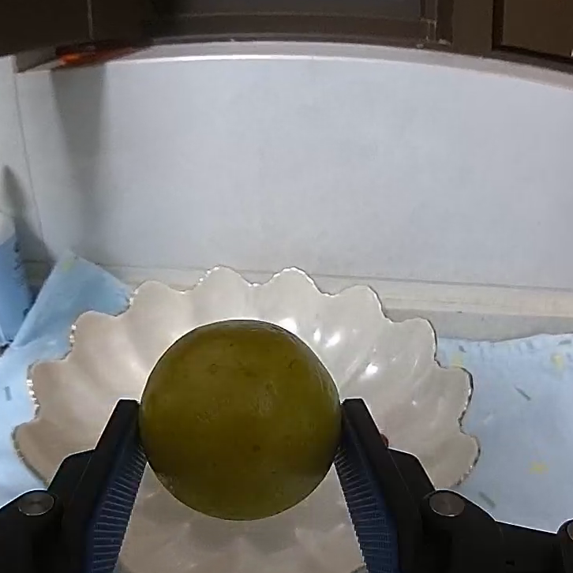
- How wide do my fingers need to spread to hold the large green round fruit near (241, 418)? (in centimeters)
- Approx. 4.5 centimeters
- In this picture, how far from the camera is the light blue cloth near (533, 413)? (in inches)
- Approx. 12.8 inches
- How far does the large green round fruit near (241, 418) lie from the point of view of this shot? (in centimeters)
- Approx. 9.3 centimeters
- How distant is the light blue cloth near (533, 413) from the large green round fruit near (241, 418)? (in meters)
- Approx. 0.338 meters
